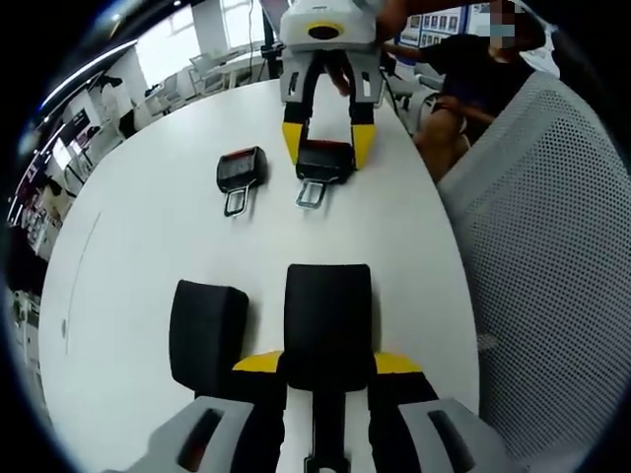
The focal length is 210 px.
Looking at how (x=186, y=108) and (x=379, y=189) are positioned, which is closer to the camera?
(x=379, y=189)

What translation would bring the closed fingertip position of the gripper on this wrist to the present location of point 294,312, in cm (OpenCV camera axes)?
(-2.0, -2.4, -0.4)

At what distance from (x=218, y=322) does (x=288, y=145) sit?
176 mm

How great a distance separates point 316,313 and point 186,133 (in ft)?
1.28

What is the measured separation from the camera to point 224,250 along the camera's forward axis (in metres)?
0.16

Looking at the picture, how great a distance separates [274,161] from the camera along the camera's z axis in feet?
0.69

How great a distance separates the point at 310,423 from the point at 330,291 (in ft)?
0.30

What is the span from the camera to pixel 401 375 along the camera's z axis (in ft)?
0.24

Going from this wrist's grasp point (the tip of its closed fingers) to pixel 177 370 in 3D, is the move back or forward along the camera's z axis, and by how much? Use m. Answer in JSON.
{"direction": "back", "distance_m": 0.020}

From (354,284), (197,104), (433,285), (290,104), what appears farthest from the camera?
(197,104)

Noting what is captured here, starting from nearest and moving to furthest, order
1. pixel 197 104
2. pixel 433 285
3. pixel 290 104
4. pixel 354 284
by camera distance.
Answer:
1. pixel 354 284
2. pixel 433 285
3. pixel 290 104
4. pixel 197 104

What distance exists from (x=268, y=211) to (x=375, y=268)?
0.333ft

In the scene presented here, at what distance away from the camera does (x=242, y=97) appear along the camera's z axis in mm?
336

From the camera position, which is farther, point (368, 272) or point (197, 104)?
point (197, 104)

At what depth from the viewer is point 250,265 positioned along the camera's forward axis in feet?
0.50

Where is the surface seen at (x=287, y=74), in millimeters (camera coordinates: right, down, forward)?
(-38, -180, 155)

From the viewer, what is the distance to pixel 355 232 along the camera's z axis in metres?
0.16

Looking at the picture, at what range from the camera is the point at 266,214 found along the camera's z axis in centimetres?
17.5

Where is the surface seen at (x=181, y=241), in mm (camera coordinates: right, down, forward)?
(-136, -9, 166)

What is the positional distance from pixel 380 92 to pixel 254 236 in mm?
177

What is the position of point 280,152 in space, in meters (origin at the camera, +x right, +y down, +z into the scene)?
(-0.050, -0.113, 0.217)

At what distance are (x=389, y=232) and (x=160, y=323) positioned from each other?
211mm

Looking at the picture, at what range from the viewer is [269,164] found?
0.681 ft

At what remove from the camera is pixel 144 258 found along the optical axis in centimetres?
15.9

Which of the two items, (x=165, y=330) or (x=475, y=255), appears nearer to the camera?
(x=165, y=330)

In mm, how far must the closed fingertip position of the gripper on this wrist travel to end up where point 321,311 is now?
25

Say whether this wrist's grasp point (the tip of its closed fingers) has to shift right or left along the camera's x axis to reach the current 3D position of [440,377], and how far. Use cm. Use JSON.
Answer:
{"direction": "right", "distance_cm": 7.7}
